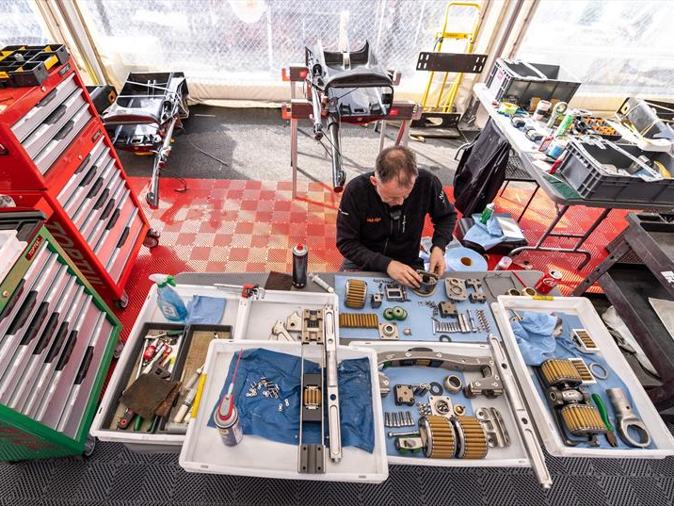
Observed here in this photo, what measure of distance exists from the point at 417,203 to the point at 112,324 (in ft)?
6.79

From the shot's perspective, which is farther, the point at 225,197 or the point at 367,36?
the point at 367,36

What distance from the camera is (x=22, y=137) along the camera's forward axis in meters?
1.58

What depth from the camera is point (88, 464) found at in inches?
73.1

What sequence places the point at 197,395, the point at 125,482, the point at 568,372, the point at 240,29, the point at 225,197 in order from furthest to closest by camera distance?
the point at 240,29 > the point at 225,197 > the point at 125,482 > the point at 568,372 > the point at 197,395

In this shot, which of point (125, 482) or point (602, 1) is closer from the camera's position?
point (125, 482)

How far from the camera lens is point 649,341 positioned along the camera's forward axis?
188 cm

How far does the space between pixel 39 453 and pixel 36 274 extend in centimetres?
94

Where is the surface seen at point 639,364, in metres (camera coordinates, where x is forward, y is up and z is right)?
(2.17, -0.70, 1.91)

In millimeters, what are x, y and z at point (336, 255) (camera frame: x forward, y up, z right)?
(3072, -26, -5)

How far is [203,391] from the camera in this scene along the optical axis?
1.24 metres

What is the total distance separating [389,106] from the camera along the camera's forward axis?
103 inches

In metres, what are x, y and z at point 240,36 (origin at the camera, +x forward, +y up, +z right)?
(4.50, 2.86, -1.27)

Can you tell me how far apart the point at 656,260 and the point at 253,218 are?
3.00 m

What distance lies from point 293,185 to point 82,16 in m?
3.41

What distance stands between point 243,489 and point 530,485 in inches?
61.7

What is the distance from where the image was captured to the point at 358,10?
4.31 meters

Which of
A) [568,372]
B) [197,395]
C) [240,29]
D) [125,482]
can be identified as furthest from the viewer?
[240,29]

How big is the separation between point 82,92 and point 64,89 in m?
0.16

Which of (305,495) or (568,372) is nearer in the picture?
(568,372)

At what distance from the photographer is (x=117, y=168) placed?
97.3 inches

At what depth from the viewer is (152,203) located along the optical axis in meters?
2.77

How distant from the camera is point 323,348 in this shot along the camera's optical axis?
4.53 feet
